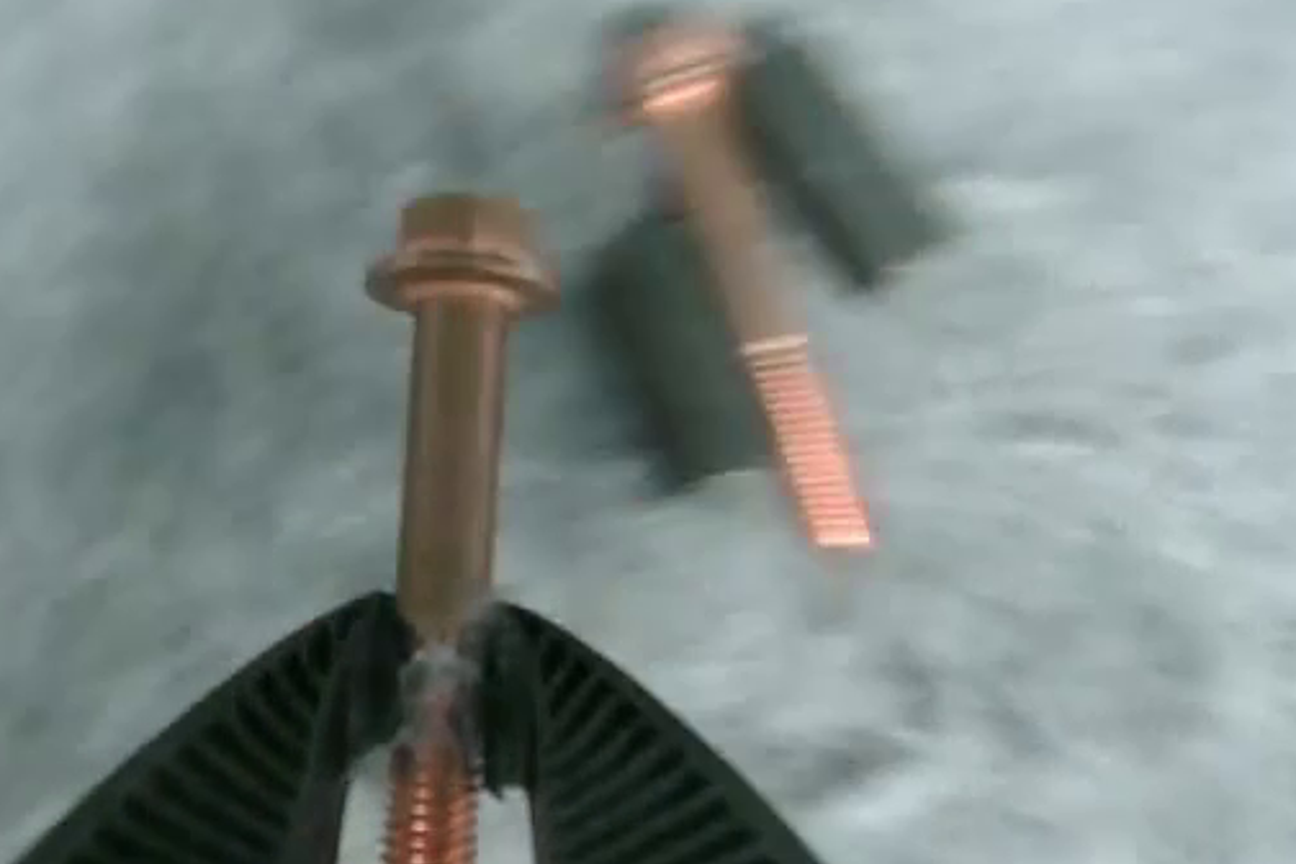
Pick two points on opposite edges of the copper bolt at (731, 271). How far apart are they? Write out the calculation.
Actual span ≈ 7.0 cm
Endpoints: (666, 23), (790, 490)
Span in the image = √((790 − 666)² + (490 − 23)²) = 483 px
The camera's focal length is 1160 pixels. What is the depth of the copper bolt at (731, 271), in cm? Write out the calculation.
Distance from the camera = focal length × actual span / span in the image = 1160 × 7.0 / 483 = 16.8 cm
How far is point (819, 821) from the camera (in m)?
0.15
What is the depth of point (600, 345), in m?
0.16
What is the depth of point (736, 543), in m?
0.16
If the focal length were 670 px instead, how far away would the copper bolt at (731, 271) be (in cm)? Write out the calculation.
Distance from the camera = focal length × actual span / span in the image = 670 × 7.0 / 483 = 9.7 cm
